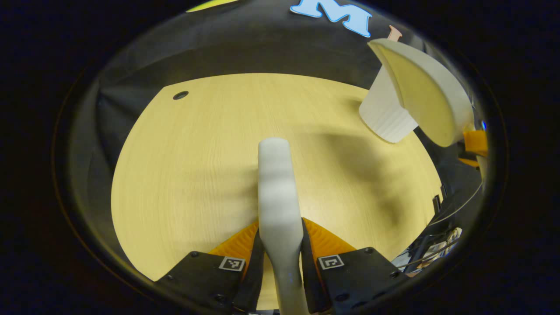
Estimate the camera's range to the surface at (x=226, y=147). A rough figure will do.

Close to 22 centimeters.

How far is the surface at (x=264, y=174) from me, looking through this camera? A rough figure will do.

Roughly 12 centimeters from the viewpoint.

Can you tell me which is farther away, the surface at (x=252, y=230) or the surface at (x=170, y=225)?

The surface at (x=170, y=225).

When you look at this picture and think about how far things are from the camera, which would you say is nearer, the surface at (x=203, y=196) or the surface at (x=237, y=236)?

It's the surface at (x=237, y=236).

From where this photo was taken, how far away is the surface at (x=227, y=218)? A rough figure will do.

That's 16 centimeters.

